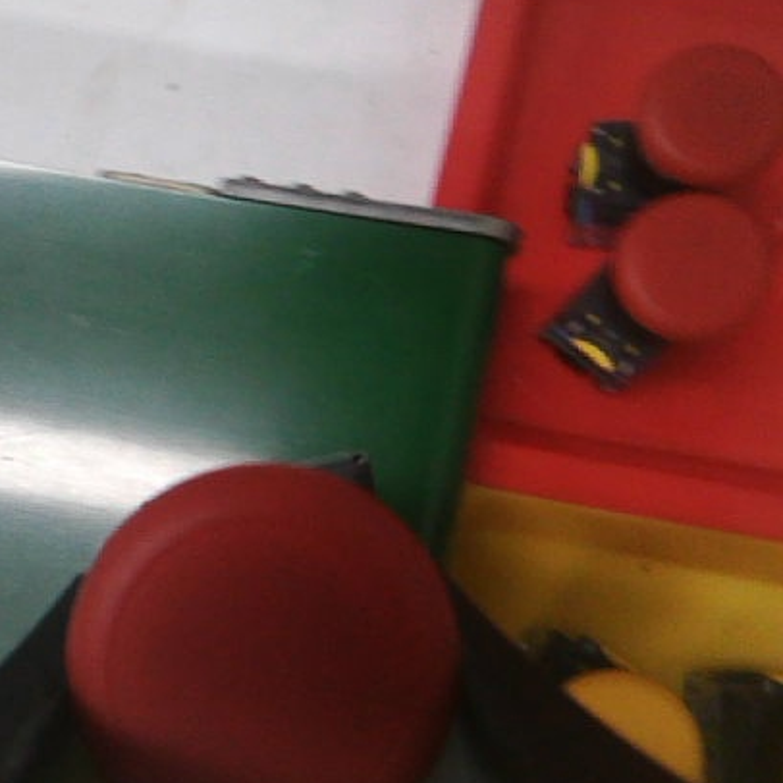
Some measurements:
Find the true width of the red-capped button at (691, 267).
=> Somewhere near 3.7 cm.
